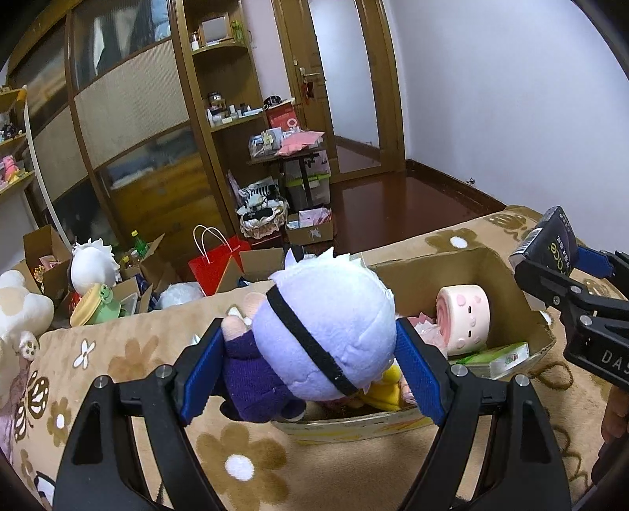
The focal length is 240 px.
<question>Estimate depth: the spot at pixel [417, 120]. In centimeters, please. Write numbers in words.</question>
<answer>One hundred sixty-four centimetres</answer>
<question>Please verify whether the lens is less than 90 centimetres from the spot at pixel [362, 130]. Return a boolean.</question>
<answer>False</answer>
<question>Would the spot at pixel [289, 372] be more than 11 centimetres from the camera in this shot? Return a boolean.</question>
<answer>False</answer>
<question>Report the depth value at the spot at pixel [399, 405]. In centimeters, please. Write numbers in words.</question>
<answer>Eighteen centimetres</answer>
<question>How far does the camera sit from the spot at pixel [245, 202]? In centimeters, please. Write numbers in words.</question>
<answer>One hundred twenty-five centimetres</answer>
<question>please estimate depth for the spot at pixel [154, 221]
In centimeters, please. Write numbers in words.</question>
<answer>One hundred eighteen centimetres</answer>
